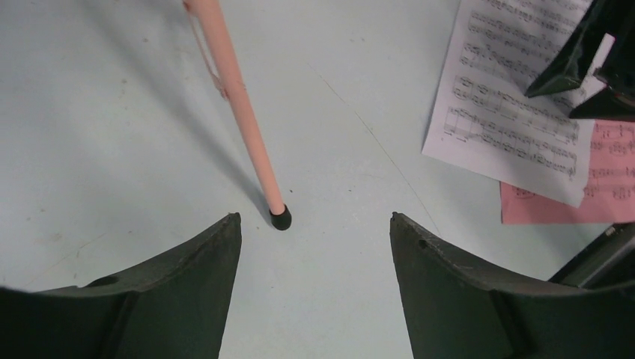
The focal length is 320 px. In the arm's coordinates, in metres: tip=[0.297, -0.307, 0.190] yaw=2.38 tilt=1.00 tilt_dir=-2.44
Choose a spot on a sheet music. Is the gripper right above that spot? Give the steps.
Sheet music: at (501, 134)
Spot straight below the gripper: (289, 220)
Offset right in the image ≈ 0.244 m
Offset up in the image ≈ 0.099 m
Image right, in the arm's axes = (cos(yaw), sin(yaw)) = (cos(2.38), sin(2.38)) = (-0.724, 0.690)
Image up, in the arm's axes = (-sin(yaw), cos(yaw)) = (-0.690, -0.724)
Move = offset right · image right + offset up · image up = 0.244 · (-0.724, 0.690) + 0.099 · (-0.690, -0.724) = (-0.245, 0.097) m
Goal = tip + move = (0.297, -0.307) + (-0.245, 0.097) = (0.052, -0.210) m
Distance to move = √((-0.245)² + 0.097²) = 0.264 m
Lined up (within 0.02 m)? 0.264 ≥ 0.02, so no
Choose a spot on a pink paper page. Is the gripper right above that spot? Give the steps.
Pink paper page: at (607, 206)
Spot straight below the gripper: (289, 220)
Offset right in the image ≈ 0.387 m
Offset up in the image ≈ 0.016 m
Image right, in the arm's axes = (cos(yaw), sin(yaw)) = (cos(2.38), sin(2.38)) = (-0.724, 0.690)
Image up, in the arm's axes = (-sin(yaw), cos(yaw)) = (-0.690, -0.724)
Move = offset right · image right + offset up · image up = 0.387 · (-0.724, 0.690) + 0.016 · (-0.690, -0.724) = (-0.291, 0.255) m
Goal = tip + move = (0.297, -0.307) + (-0.291, 0.255) = (0.006, -0.052) m
Distance to move = √((-0.291)² + 0.255²) = 0.387 m
Lined up (within 0.02 m)? 0.387 ≥ 0.02, so no
